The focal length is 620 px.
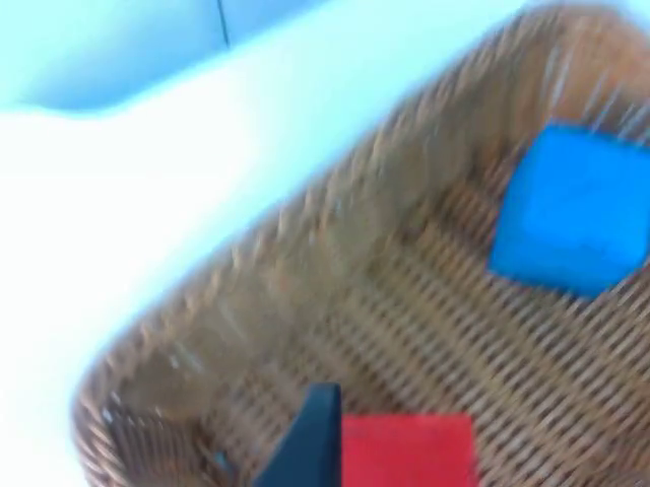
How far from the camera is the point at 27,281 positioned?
0.991 ft

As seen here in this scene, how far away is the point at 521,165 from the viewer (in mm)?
282

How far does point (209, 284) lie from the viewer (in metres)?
0.235

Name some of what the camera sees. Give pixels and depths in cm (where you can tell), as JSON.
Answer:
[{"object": "red cube", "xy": [406, 448]}, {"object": "blue cube", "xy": [571, 212], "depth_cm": 24.6}]

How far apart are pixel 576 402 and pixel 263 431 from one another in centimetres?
13.7

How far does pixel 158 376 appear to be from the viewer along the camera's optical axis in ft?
0.788

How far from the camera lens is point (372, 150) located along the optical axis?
251 mm

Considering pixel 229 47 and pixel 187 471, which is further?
pixel 229 47

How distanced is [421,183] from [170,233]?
0.413ft

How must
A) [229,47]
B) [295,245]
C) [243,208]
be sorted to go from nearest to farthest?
[295,245]
[243,208]
[229,47]

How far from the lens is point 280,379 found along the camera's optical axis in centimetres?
27.8

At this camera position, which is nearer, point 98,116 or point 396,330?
point 396,330

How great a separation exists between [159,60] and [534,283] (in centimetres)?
23.5

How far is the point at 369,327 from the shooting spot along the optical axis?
11.28 inches

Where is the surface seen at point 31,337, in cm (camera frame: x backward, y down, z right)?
(-29.4, 3.9, -13.9)

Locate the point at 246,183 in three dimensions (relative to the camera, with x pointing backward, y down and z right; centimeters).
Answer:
(-31.8, -3.7, -4.2)

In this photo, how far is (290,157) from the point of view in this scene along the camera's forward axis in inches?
12.72

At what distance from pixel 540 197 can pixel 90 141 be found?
224mm
